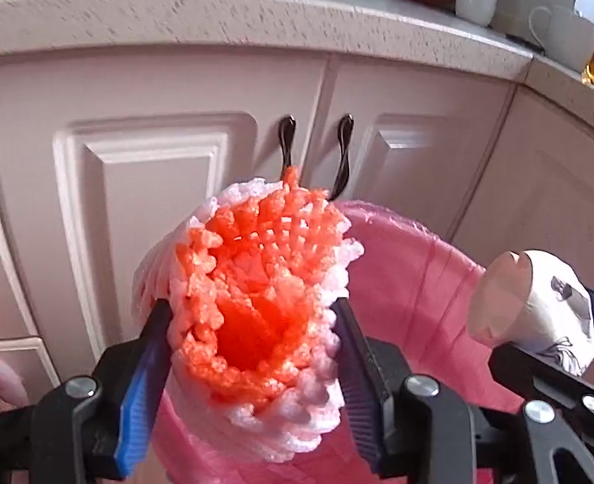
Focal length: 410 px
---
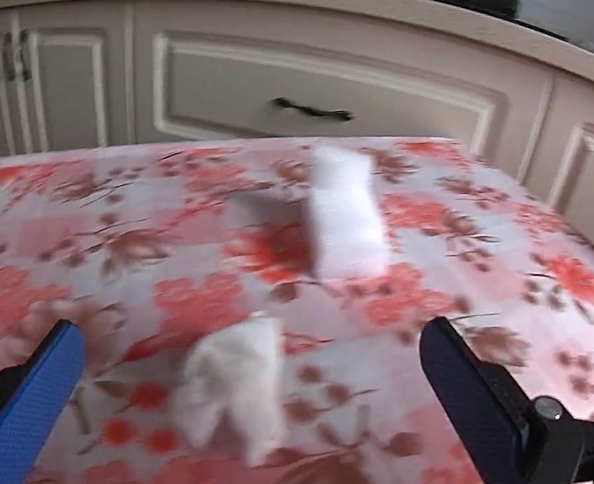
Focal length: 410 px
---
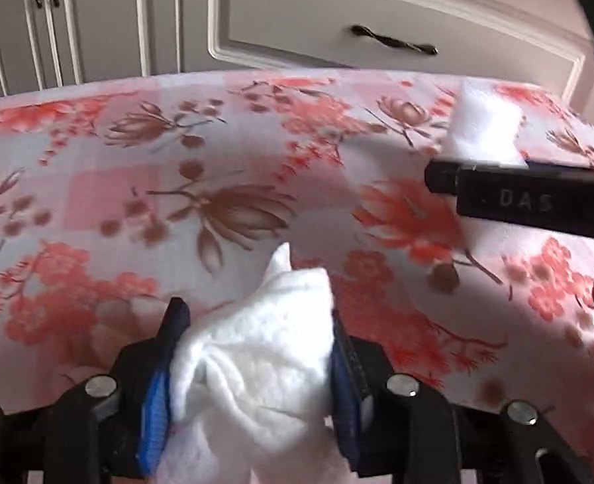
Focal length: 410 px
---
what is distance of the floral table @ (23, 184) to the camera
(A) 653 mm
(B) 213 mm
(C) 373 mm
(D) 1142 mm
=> (B) 213 mm
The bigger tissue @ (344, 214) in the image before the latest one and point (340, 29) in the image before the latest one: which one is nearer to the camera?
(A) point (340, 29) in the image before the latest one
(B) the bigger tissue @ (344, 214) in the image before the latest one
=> (B) the bigger tissue @ (344, 214) in the image before the latest one
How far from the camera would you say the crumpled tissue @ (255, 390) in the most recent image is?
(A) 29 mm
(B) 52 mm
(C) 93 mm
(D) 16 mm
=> (C) 93 mm
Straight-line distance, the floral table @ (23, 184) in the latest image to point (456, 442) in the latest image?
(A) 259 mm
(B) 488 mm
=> (A) 259 mm
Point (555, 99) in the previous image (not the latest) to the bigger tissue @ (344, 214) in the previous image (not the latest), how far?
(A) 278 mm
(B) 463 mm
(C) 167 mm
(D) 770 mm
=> (B) 463 mm
